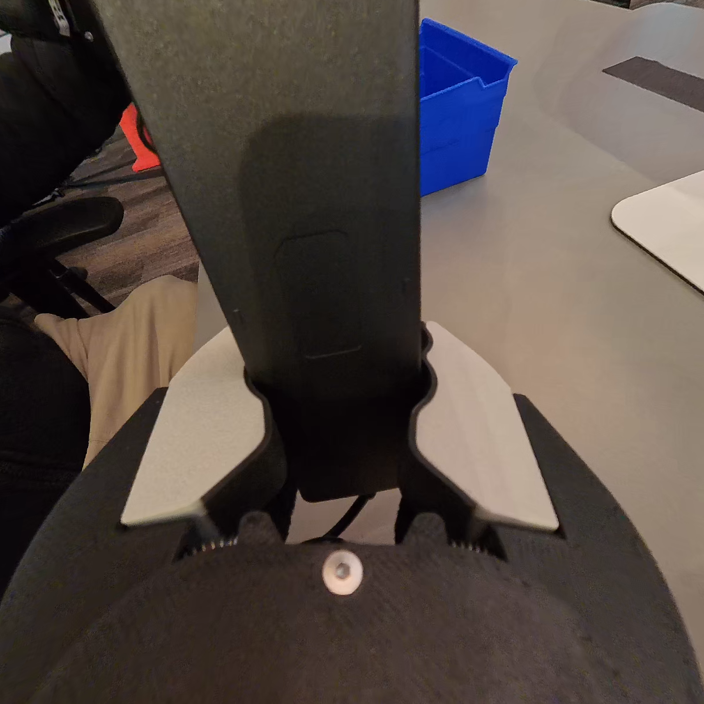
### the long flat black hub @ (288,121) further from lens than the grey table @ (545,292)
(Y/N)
N.

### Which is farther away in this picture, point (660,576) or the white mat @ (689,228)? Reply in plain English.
Of point (660,576) and the white mat @ (689,228), the one with the larger depth is the white mat @ (689,228).

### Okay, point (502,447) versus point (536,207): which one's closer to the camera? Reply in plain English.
Of point (502,447) and point (536,207), nearest the camera position is point (502,447).

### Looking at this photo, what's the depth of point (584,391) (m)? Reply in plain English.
Point (584,391) lies at roughly 0.227 m from the camera.

